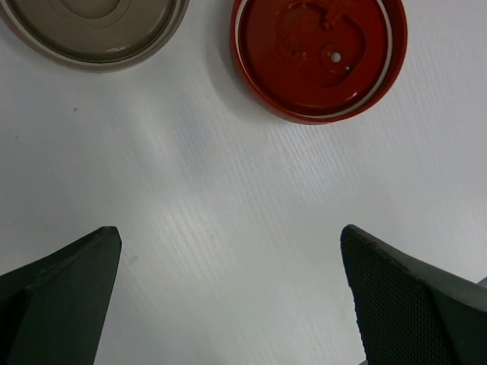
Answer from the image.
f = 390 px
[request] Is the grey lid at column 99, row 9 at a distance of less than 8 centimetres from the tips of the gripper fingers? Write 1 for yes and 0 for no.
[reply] 0
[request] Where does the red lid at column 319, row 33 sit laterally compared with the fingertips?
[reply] Roughly 6.1 centimetres to the right.
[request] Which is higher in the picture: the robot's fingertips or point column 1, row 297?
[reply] In the picture, the robot's fingertips appear higher than point column 1, row 297.
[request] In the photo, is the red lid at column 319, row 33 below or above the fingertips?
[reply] In the photo, the red lid at column 319, row 33 is above the fingertips.
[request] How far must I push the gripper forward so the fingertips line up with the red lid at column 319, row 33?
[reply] 16.5 centimetres along the approach axis.
